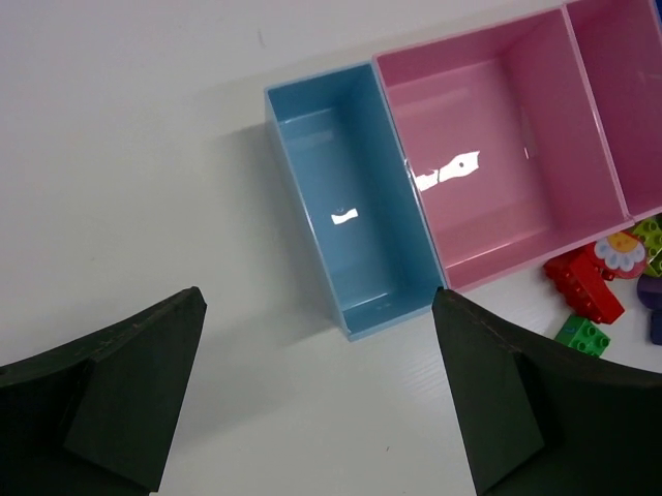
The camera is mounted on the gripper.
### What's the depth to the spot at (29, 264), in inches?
around 11.4 inches

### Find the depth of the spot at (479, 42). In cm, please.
around 30.3 centimeters

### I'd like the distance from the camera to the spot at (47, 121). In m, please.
around 0.293 meters

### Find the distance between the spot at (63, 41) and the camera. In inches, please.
around 11.6 inches

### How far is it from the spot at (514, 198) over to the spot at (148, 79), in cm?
around 31.4 centimeters

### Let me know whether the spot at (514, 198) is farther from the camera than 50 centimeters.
no

